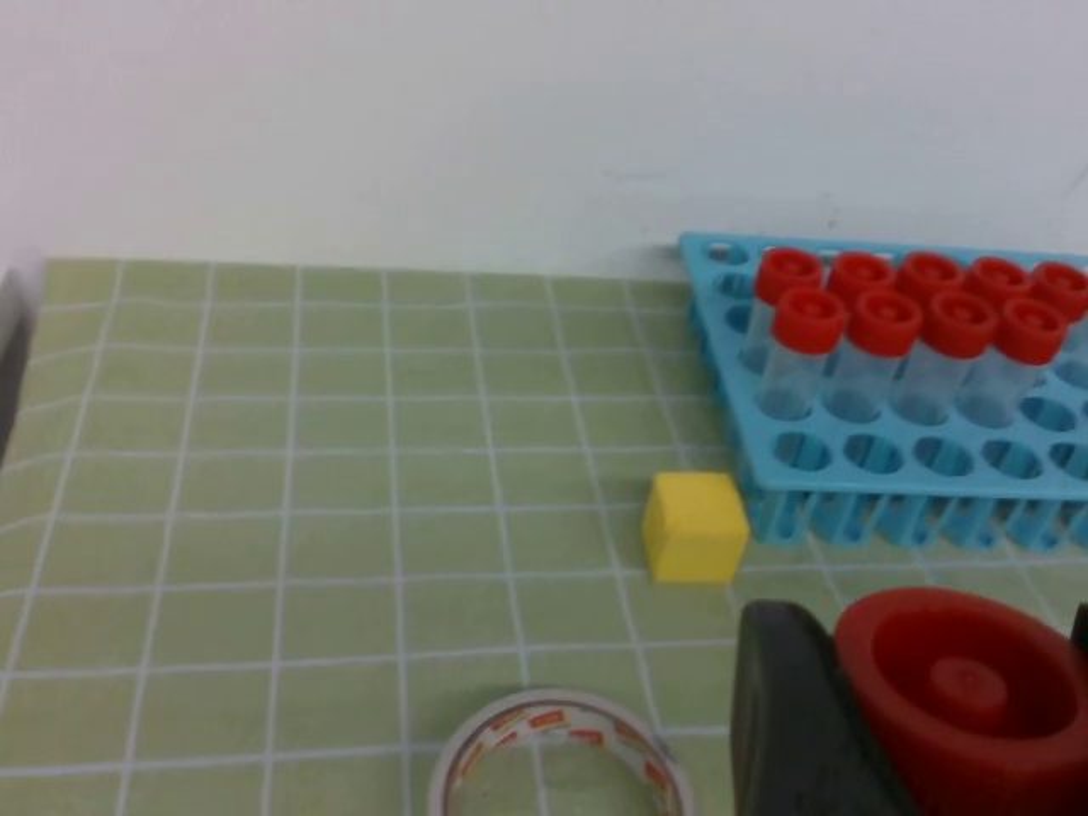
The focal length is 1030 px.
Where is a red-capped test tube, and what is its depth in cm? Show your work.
Pixel: (810, 315)
Endpoints: (777, 417), (819, 289)
Size in pixels = sqrt((819 - 777)^2 + (417 - 289)^2) = 135 px
Actual size ≈ 6.6 cm
Distance from the camera = focal length * actual size / size in pixels = 1030 * 6.6 / 135 = 50.4 cm
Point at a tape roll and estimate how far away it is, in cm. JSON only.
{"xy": [541, 714], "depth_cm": 40.7}
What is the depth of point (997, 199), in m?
0.667
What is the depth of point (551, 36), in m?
0.574
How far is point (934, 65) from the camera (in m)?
0.600
